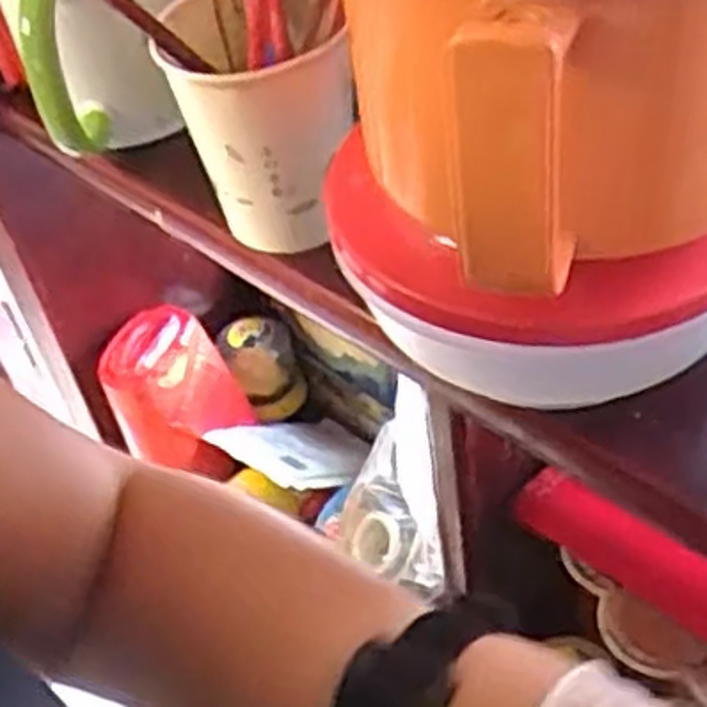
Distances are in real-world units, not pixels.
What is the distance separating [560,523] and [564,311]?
0.531 feet

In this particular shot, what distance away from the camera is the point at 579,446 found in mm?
368

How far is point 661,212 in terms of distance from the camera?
0.297 m

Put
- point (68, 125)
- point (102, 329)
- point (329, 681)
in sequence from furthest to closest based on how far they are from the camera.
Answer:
1. point (102, 329)
2. point (68, 125)
3. point (329, 681)

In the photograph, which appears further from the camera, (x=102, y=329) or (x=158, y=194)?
(x=102, y=329)

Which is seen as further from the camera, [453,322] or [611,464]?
[611,464]

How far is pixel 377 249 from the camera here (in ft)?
1.125

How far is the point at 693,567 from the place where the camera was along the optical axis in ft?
1.363

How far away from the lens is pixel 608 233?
29.9 centimetres

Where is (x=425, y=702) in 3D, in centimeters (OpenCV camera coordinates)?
(2.1, 10.2, 31.1)

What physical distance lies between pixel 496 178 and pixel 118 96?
295 millimetres

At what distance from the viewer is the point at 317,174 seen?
0.438 m

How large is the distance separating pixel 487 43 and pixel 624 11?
0.141ft

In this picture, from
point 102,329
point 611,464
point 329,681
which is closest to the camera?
point 329,681

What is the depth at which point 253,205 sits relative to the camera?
1.432ft

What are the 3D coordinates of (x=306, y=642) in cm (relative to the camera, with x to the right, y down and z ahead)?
(-1.4, 8.7, 32.4)

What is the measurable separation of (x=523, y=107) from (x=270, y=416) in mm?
521

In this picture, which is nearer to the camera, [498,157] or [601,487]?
[498,157]

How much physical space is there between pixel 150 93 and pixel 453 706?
0.327 meters

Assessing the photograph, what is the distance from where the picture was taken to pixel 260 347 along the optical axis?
72.7 centimetres

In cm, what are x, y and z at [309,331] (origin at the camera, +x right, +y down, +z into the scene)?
(-2.7, -1.3, 72.3)

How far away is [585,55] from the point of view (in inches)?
10.32
